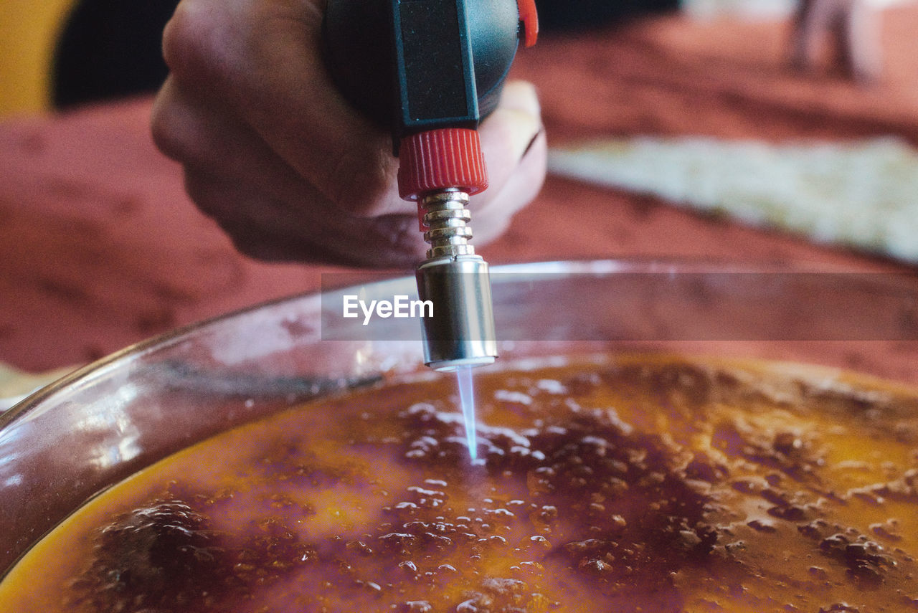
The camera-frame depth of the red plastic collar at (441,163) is 27.6 centimeters.
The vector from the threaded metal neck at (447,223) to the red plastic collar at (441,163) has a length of 1.5 centimeters.
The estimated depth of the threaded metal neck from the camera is 27.9 centimeters.
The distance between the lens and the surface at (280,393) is 40.3 centimeters.
